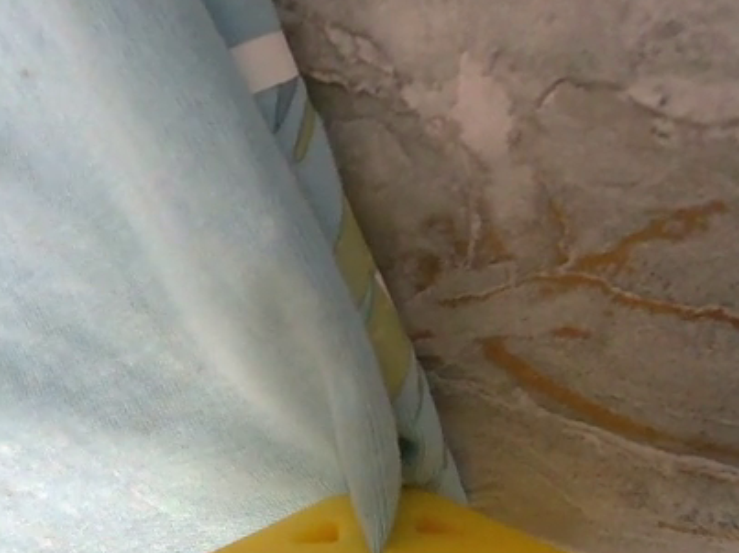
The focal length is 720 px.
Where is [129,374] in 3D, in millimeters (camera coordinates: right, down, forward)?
(-33, 14, 99)

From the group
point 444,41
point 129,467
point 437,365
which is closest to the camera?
point 444,41

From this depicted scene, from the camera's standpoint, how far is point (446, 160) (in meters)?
0.072

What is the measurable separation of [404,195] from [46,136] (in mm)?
42

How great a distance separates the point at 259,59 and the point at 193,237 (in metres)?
0.021

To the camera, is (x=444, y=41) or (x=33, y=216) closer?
(x=444, y=41)

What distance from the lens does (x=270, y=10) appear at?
0.228 ft

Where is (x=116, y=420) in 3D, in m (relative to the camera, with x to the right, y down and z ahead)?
(-0.037, 0.021, 0.105)

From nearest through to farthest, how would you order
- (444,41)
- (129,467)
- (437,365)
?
(444,41), (437,365), (129,467)

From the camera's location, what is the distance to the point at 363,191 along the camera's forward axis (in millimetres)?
79

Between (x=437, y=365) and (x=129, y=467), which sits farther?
(x=129, y=467)

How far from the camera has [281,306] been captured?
0.080 meters

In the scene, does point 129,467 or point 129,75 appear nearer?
point 129,75

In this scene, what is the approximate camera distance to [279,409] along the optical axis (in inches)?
3.58

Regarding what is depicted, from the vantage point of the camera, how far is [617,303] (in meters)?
0.071

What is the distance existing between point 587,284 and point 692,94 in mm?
21

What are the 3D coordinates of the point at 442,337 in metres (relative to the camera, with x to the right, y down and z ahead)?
(0.009, 0.007, 0.084)

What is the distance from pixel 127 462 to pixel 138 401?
0.56 inches

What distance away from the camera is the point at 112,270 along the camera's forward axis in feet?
0.295

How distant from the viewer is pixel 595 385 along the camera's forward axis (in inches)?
3.04

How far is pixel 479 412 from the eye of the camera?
0.087 m

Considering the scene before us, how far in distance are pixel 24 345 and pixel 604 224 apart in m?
0.082

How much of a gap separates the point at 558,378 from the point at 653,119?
31mm
